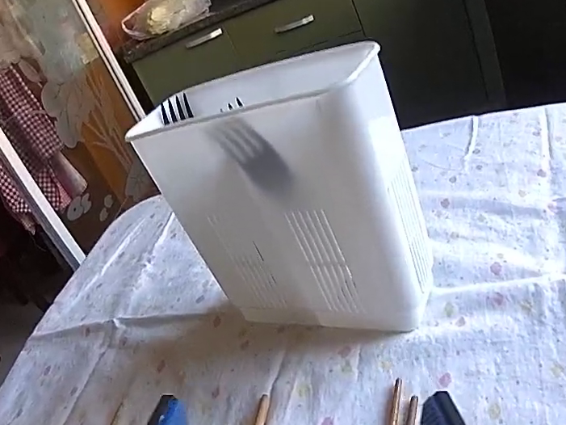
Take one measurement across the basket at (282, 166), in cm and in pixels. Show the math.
Real size ≈ 16.2 cm
Edges: (246, 71), (313, 323)
Apparent size = √((313 − 246)² + (323 − 71)²) = 261 px
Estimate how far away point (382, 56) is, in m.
1.727
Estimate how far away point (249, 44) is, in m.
1.696
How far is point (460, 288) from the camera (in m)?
0.301
